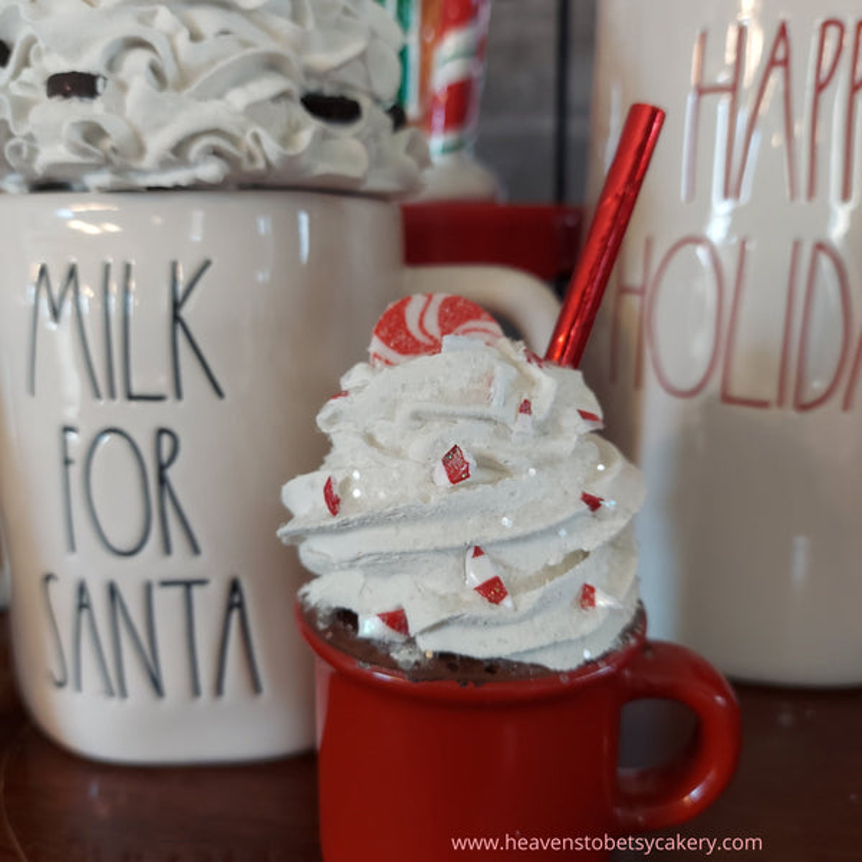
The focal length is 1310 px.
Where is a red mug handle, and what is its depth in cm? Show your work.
Position in the image: (703, 750)
Edges: (668, 825), (690, 650)
Apparent size = √((690 − 668)² + (825 − 650)²) = 176 px
Actual size ≈ 3.1 cm
Depth = focal length × actual size ÷ apparent size = 1310 × 3.1 ÷ 176 = 23.1 cm
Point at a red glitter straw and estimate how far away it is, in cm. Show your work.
Position in the image: (605, 234)
Edges: (559, 364), (651, 105)
Apparent size = √((651 − 559)² + (364 − 105)²) = 275 px
Actual size ≈ 5.0 cm
Depth = focal length × actual size ÷ apparent size = 1310 × 5.0 ÷ 275 = 23.8 cm
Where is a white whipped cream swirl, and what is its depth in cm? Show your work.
Position in the image: (496, 509)
Edges: (318, 423), (637, 584)
Apparent size = √((637 − 318)² + (584 − 423)²) = 357 px
Actual size ≈ 5.9 cm
Depth = focal length × actual size ÷ apparent size = 1310 × 5.9 ÷ 357 = 21.6 cm
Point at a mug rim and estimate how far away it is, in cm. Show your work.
Position in the image: (479, 688)
Edges: (318, 657), (628, 663)
Apparent size = √((628 − 318)² + (663 − 657)²) = 310 px
Actual size ≈ 4.9 cm
Depth = focal length × actual size ÷ apparent size = 1310 × 4.9 ÷ 310 = 20.7 cm
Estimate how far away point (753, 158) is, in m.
0.270
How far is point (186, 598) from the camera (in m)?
0.259
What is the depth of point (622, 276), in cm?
29.1
